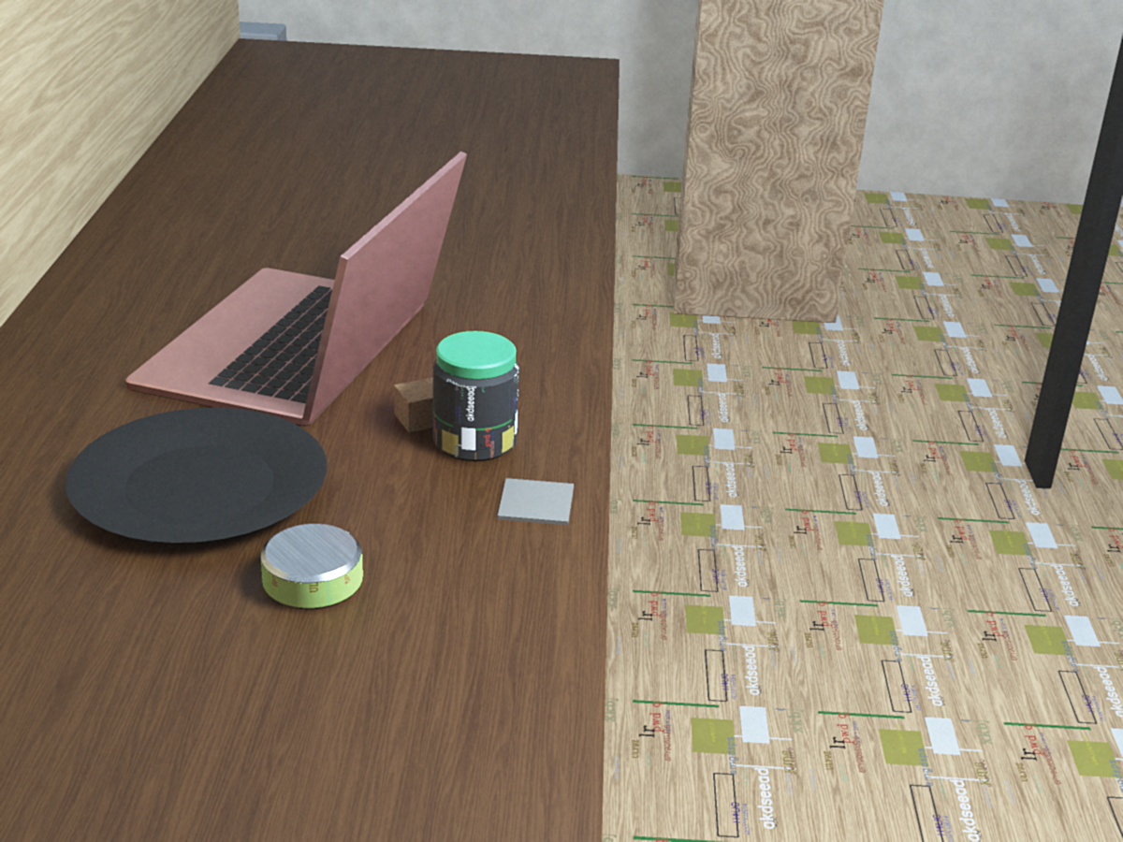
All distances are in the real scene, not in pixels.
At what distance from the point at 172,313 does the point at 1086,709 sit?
1.636 m

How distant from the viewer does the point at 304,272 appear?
1846 mm

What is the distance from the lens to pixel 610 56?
4.396 m

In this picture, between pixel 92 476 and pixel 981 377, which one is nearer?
pixel 92 476

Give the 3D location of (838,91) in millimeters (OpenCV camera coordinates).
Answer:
(636, -756, 3433)

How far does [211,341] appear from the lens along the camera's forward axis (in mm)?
1652

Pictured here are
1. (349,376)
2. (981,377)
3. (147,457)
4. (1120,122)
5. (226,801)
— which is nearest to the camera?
(226,801)

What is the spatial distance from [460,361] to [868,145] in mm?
3298

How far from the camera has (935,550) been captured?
287.5cm

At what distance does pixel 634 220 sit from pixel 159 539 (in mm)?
3074

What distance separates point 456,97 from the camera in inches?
97.12

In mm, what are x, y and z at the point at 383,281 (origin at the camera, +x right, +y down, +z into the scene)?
(-186, -146, 1561)

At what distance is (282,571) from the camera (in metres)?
1.248

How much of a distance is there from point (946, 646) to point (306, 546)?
1.634 metres

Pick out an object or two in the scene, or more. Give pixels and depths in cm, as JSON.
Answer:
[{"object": "laptop", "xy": [288, 314], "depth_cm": 171.4}, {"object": "plate", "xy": [196, 474], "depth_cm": 142.8}]

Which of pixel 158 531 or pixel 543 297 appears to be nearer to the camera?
pixel 158 531

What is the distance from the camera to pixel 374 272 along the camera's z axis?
1518 millimetres

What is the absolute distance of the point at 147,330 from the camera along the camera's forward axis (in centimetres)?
169.3
